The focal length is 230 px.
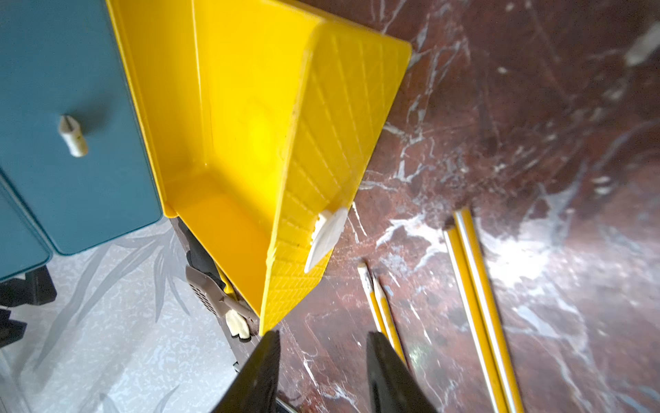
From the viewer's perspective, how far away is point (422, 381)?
0.17m

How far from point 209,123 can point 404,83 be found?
0.686ft

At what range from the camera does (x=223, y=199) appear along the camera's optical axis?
257 millimetres

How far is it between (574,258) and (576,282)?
0.01 metres

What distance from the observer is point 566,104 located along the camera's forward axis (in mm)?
81

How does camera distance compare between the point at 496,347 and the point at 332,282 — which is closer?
the point at 496,347

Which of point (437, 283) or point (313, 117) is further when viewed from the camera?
point (437, 283)

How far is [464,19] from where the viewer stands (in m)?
0.09

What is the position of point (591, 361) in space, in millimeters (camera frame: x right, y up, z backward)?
(117, -62, -100)

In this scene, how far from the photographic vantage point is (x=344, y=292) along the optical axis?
20.1 cm

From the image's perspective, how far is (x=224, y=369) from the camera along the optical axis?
0.66 m

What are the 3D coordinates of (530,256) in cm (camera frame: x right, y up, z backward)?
(9.2, -2.0, -10.3)

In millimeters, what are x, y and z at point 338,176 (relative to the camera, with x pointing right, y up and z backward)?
(8, 15, -120)

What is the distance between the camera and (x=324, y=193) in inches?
4.65

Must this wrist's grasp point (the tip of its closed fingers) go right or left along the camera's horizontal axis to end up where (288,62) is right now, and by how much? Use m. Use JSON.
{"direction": "left", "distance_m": 0.023}

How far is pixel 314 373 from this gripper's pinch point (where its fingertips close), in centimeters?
25.7

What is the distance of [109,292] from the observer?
1.779 feet

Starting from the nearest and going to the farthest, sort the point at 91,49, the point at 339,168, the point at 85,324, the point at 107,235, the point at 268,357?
the point at 268,357
the point at 339,168
the point at 91,49
the point at 107,235
the point at 85,324

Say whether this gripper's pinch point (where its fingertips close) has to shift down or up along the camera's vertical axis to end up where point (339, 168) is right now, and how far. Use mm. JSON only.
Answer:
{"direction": "up", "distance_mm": 69}

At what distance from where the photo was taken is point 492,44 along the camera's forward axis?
0.09m

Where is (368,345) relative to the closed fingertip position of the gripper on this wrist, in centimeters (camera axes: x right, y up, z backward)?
(1.8, -0.2, -0.1)

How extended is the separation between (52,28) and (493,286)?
0.26 meters

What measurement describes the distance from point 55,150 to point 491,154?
0.807 feet

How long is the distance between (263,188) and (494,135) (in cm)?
17.9

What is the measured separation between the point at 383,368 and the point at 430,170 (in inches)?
3.43

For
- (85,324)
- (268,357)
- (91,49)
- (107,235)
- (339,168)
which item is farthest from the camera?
(85,324)

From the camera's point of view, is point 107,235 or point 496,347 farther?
point 107,235
